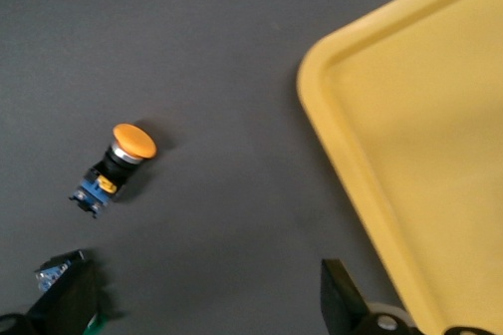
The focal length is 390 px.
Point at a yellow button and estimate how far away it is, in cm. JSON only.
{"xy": [135, 143], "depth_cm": 31.7}
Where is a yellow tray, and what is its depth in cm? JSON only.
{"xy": [420, 95], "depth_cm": 30.5}
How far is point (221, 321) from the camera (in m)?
0.374
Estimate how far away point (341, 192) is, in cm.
33.3
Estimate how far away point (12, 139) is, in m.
0.355
